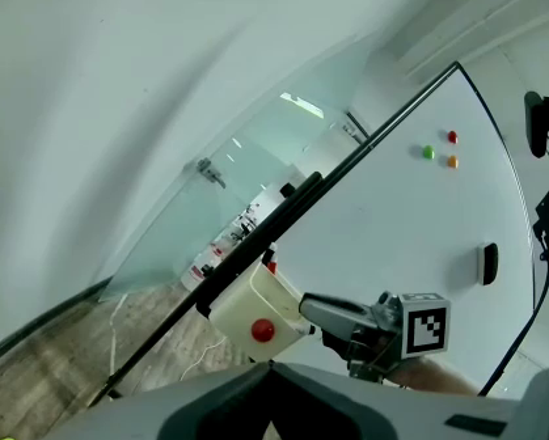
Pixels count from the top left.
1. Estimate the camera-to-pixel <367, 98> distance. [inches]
64.4
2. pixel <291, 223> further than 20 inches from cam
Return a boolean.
false
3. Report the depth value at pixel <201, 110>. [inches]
26.1
